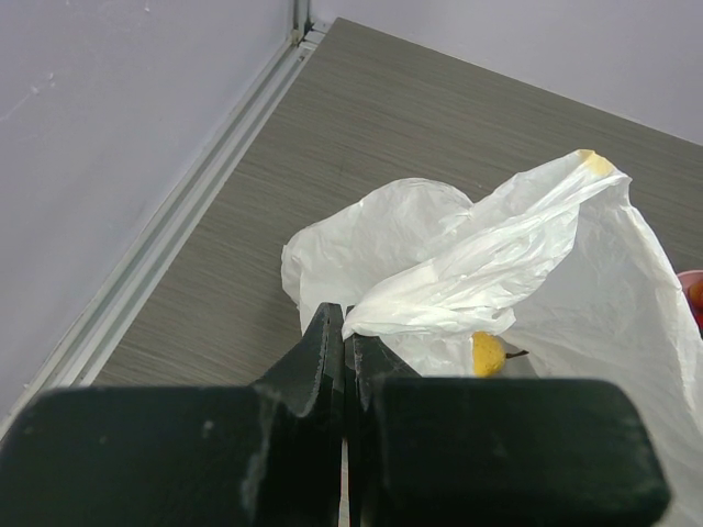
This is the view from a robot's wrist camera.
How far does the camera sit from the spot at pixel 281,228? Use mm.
471 millimeters from the camera.
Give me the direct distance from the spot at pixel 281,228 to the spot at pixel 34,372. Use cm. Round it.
Close to 28 centimeters.
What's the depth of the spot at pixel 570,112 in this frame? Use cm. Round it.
Its depth is about 62 centimeters.
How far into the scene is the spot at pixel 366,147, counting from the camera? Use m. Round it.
It's roughly 0.54 meters from the lens.
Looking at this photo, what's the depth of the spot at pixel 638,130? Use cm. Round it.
Approximately 62 centimeters.
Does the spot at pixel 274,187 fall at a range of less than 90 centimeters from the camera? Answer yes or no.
yes
